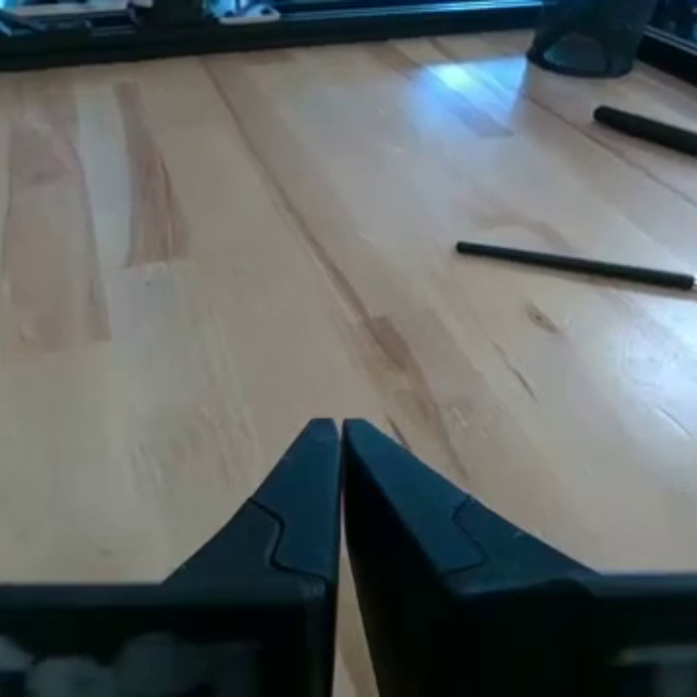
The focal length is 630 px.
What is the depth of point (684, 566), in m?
0.18
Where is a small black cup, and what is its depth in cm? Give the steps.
Position in the image: (589, 31)
Edge pixels: (535, 38), (639, 38)
Span in the image = 639 − 535 = 104 px
Real span ≈ 7.5 cm
Distance from the camera = focal length × real span / span in the image = 630 × 7.5 / 104 = 45.4 cm
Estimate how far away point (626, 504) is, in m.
0.19
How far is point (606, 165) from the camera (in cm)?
36.6
